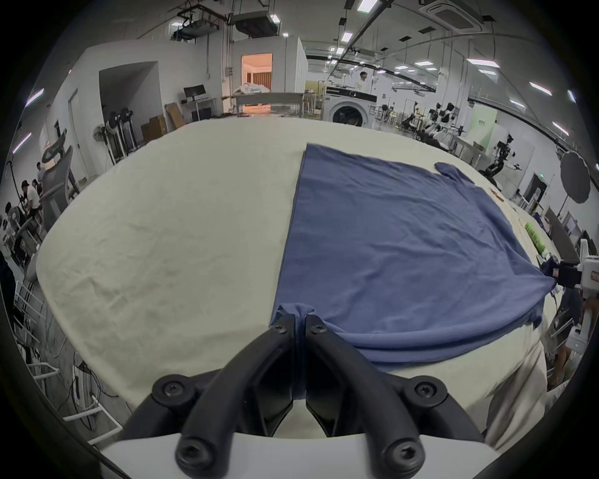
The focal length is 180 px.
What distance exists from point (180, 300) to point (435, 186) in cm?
53.4

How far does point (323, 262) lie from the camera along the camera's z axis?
0.18 m

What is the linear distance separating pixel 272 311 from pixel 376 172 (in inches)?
13.49

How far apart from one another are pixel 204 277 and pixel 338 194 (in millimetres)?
224

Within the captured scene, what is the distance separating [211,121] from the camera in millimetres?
782

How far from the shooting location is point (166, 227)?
19.7 cm

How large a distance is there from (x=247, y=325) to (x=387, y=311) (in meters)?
0.13

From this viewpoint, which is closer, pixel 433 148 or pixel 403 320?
pixel 403 320

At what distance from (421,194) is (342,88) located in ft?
6.25

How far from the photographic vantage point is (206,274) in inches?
6.27

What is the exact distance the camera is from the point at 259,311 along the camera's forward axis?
141mm

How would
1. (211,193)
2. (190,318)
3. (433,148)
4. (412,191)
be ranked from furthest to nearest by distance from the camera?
(433,148), (412,191), (211,193), (190,318)

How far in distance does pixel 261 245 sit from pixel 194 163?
12.50 inches

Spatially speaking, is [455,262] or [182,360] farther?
[455,262]

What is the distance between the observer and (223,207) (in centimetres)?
23.3

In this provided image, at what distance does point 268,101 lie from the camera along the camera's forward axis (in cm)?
153.6

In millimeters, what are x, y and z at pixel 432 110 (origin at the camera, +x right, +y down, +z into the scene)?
(4175, -4073, 3511)

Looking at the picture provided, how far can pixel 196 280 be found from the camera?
0.501 ft

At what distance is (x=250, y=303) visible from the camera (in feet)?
0.47

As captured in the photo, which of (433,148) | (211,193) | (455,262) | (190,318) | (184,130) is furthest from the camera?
(433,148)

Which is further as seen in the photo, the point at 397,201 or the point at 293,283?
the point at 397,201

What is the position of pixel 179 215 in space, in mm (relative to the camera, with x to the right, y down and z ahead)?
(-173, -35, 216)

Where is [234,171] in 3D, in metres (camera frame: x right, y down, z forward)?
(-0.127, -0.131, 0.311)
